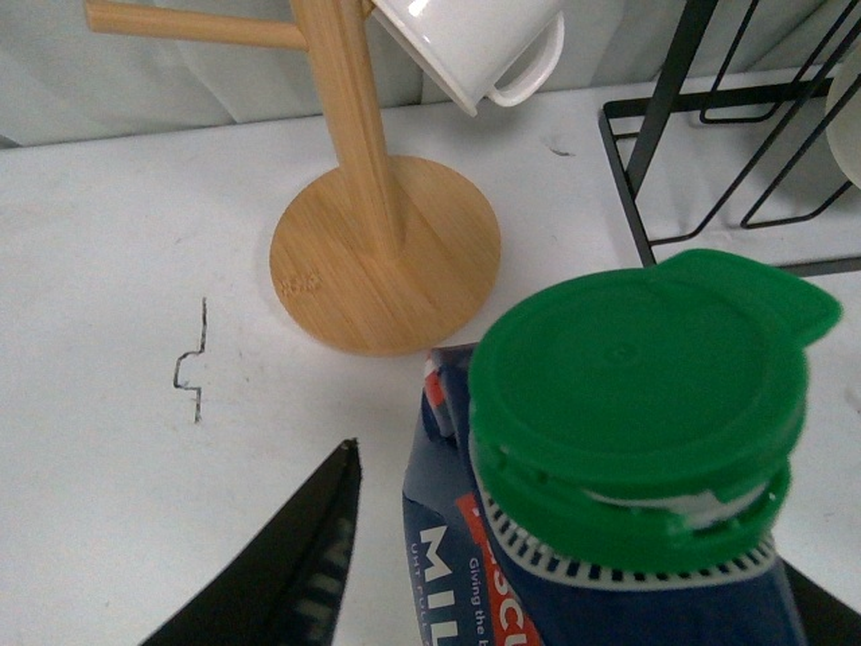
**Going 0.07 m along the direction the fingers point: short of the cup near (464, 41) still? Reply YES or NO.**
YES

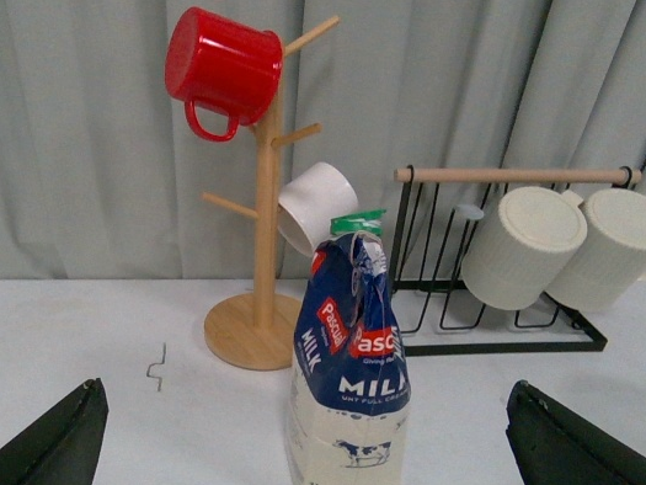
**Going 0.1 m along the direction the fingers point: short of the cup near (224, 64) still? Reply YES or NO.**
YES

